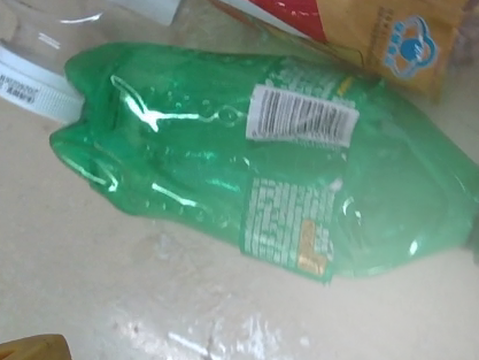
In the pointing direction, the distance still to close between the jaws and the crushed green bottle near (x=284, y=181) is 5.9 centimetres.
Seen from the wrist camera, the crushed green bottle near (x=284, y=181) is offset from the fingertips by 0.4 centimetres left.
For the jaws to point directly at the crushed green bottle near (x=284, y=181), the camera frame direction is up.
